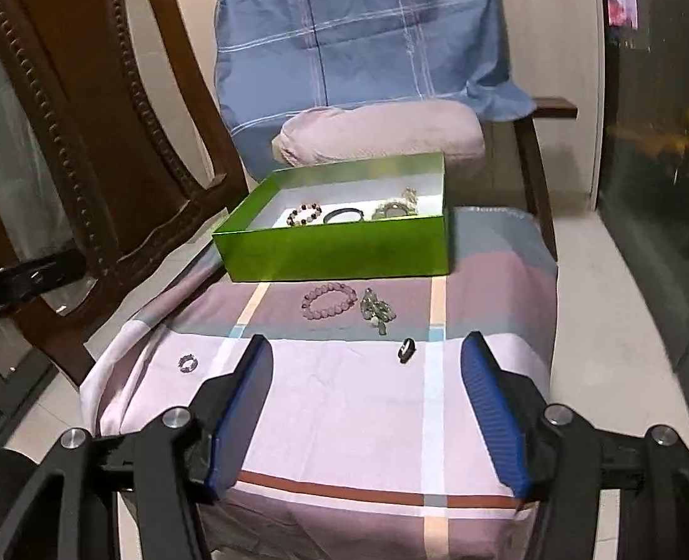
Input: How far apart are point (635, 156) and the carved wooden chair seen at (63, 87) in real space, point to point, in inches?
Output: 51.9 inches
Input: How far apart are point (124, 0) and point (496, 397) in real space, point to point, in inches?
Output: 22.8 inches
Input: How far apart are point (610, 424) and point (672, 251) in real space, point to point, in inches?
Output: 18.2 inches
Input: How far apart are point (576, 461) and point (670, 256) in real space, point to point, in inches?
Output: 39.1 inches
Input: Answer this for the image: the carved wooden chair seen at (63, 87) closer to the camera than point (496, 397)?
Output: no
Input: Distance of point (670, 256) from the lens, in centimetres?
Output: 69.6 centimetres
